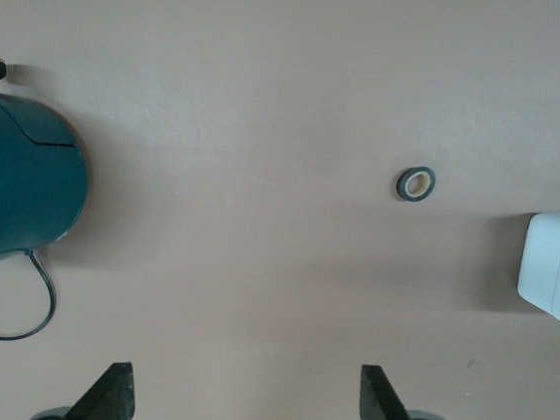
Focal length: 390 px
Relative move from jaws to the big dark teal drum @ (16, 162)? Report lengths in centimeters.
28.2 cm to the left, 13.1 cm up, 28.7 cm forward
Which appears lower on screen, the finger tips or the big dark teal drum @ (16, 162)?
the finger tips
